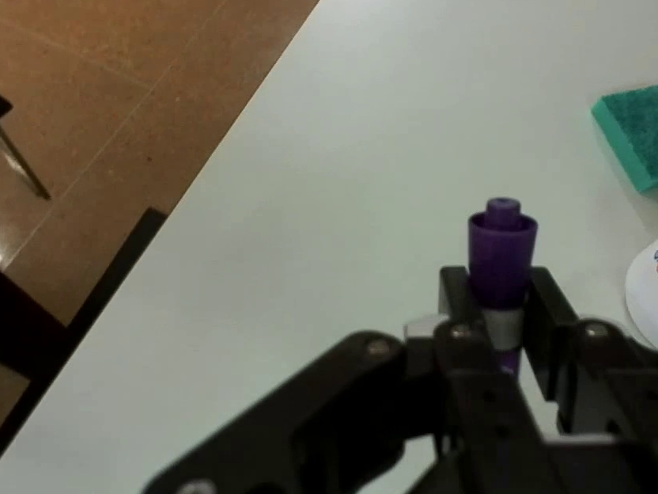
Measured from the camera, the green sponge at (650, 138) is 44.6 cm away.
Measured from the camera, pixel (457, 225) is 41.6 cm away.
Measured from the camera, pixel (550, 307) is 13.6 cm away.
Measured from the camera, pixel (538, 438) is 8.5 cm away.
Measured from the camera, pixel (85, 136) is 132.5 cm away.
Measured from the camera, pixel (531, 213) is 42.7 cm away.
